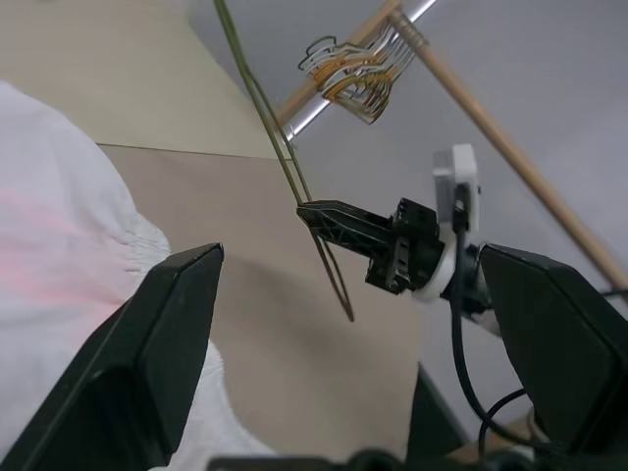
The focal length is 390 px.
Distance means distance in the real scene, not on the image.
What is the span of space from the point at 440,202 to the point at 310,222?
10.1 cm

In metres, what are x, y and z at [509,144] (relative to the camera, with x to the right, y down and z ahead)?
(0.334, -0.159, 0.640)

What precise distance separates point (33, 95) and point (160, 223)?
0.136m

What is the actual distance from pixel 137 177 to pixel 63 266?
13.7cm

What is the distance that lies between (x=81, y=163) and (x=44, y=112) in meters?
0.053

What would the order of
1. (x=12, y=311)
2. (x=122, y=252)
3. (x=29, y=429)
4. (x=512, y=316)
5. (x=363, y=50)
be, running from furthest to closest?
(x=363, y=50)
(x=122, y=252)
(x=12, y=311)
(x=512, y=316)
(x=29, y=429)

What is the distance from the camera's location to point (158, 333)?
2.54 inches

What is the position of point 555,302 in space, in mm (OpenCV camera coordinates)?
(47, 12, 73)

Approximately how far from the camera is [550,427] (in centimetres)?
7.4

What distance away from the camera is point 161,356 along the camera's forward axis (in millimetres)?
66

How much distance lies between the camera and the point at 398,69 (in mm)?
701

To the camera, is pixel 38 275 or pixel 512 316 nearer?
pixel 512 316

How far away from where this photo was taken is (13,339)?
0.165 m

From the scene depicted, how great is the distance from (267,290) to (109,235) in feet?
0.501

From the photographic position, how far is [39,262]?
7.87 inches

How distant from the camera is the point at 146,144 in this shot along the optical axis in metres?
0.374

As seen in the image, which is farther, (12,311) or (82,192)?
(82,192)

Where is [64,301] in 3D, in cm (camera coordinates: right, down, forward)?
(-12.7, 3.2, 19.5)

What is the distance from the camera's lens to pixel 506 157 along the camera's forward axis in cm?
64.5

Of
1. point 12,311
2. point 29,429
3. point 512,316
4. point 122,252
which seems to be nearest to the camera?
point 29,429

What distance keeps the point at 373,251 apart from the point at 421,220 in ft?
0.143

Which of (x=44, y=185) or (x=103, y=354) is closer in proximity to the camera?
(x=103, y=354)

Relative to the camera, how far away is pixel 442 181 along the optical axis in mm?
250
